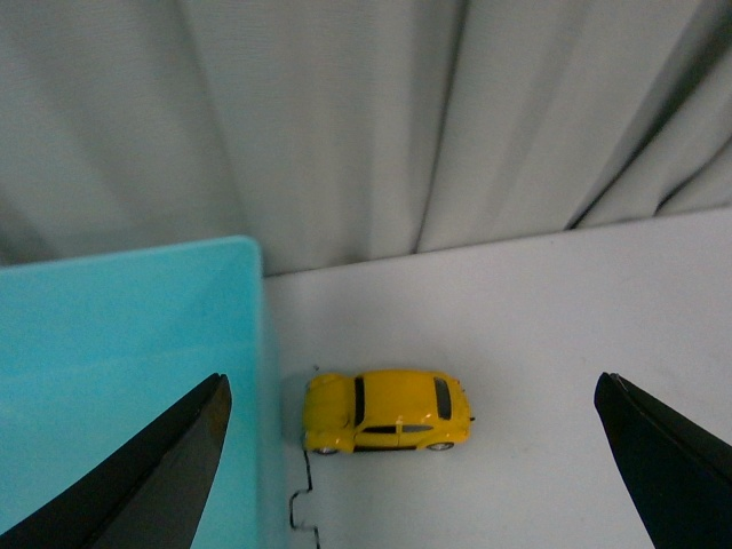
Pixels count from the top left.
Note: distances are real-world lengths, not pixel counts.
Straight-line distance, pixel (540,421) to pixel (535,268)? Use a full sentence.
The estimated distance from pixel (535,268) to pixel (540,421) is 14.1 centimetres.
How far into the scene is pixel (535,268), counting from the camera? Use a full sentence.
From the lens, pixel (535,268) is about 40.4 centimetres away.
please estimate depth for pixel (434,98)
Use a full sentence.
Looking through the camera, pixel (434,98) is about 29.1 centimetres away.
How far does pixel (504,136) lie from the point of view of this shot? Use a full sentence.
The range from the camera to pixel (504,136) is 32.0 centimetres.
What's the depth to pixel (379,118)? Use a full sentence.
Pixel (379,118) lies at roughly 29.1 centimetres from the camera.
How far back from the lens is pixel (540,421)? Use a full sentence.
The distance between the lens and pixel (540,421) is 32.2 centimetres.
